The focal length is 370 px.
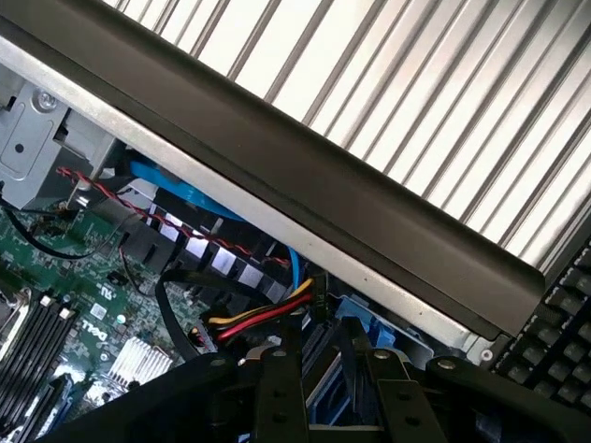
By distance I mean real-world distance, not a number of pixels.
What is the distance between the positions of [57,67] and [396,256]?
0.173 m

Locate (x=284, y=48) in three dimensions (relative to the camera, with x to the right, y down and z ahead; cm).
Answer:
(-1.0, -15.4, 32.7)

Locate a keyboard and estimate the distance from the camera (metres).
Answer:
[570,324], 0.288 metres

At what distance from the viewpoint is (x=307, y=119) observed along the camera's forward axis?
33.0cm

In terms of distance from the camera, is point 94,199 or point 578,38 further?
point 578,38

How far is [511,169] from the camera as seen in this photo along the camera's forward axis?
0.320 m

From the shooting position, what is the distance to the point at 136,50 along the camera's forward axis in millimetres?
161

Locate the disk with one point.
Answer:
(329,376)

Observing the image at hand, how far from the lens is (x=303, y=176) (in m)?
0.157

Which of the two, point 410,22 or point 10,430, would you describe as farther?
point 10,430

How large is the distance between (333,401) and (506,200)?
0.229 metres

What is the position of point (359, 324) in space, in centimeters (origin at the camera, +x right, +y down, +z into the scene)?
(2.5, 4.0, 14.2)

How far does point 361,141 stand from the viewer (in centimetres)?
32.7

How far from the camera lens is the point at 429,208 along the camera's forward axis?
6.36 inches

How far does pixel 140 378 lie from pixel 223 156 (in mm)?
262

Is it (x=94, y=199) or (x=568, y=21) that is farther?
(x=568, y=21)

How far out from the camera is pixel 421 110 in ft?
1.059

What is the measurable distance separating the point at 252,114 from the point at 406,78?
0.703 feet

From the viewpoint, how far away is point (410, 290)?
0.158 m
